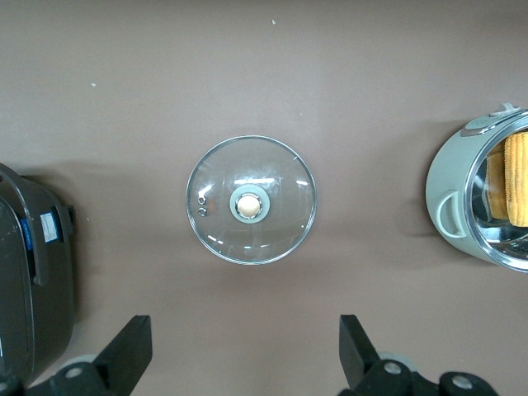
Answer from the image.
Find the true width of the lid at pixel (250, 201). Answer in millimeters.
238

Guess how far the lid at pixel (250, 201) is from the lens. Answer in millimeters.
538

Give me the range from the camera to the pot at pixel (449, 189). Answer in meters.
0.492

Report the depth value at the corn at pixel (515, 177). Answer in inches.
20.1

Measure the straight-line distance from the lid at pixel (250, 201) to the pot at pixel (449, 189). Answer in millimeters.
314

